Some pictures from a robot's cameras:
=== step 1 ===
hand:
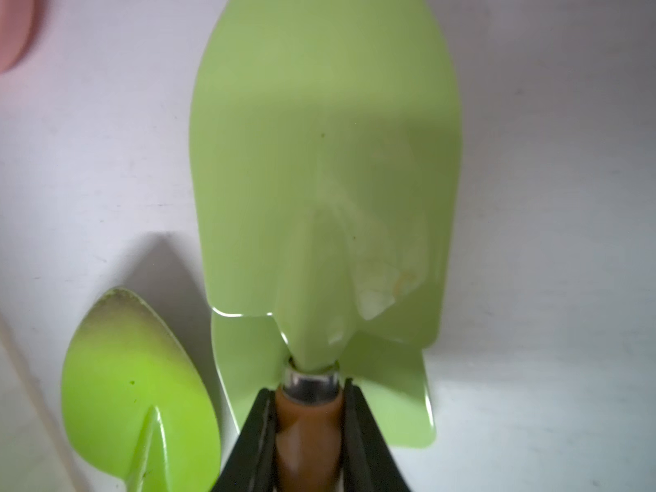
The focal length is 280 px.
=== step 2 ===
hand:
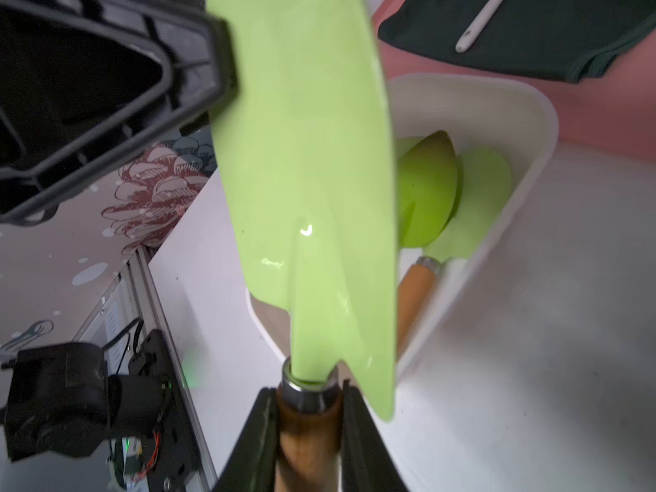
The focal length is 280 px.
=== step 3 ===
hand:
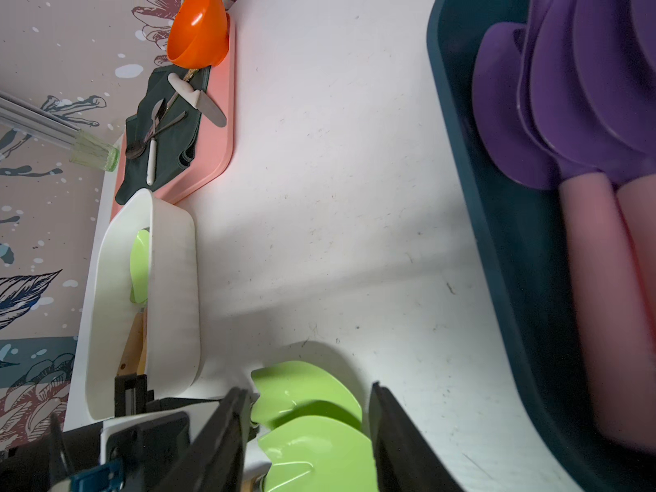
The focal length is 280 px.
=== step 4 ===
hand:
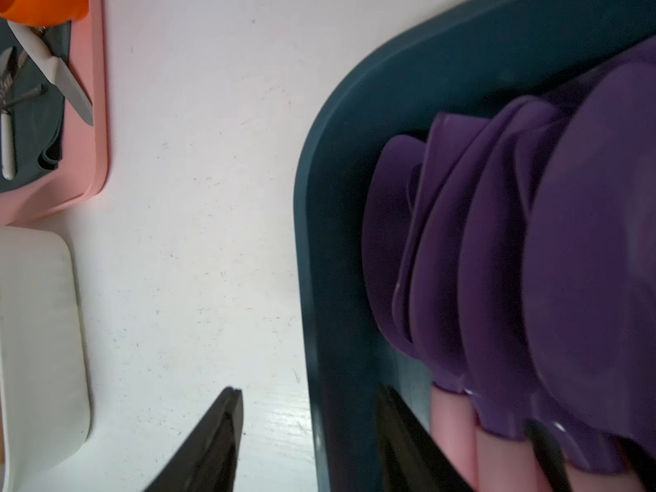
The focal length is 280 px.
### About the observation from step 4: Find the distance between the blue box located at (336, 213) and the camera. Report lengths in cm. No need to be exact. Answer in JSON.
{"result_cm": 12}

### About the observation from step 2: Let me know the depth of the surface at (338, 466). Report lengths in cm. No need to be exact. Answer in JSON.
{"result_cm": 7}

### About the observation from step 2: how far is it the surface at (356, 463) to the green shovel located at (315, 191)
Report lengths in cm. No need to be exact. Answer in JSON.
{"result_cm": 5}

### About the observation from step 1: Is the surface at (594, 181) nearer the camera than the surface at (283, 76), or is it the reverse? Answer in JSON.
{"result": "surface at (283, 76)"}

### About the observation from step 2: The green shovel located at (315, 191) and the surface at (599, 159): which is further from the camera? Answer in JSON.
{"result": "surface at (599, 159)"}

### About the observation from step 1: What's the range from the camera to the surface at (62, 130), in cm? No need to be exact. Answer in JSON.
{"result_cm": 9}

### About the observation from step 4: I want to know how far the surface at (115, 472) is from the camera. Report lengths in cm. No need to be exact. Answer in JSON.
{"result_cm": 25}

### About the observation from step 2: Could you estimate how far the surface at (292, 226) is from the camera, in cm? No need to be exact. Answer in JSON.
{"result_cm": 7}

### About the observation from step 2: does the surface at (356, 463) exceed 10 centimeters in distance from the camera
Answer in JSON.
{"result": false}

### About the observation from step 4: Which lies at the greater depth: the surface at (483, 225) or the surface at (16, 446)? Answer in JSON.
{"result": "surface at (16, 446)"}

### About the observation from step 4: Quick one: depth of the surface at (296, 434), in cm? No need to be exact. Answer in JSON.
{"result_cm": 18}

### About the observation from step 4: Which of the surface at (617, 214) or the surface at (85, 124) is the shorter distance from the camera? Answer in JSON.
{"result": "surface at (617, 214)"}

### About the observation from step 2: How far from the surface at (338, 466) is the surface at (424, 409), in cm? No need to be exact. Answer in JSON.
{"result_cm": 17}

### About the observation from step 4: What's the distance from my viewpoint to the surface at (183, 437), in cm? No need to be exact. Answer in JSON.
{"result_cm": 21}

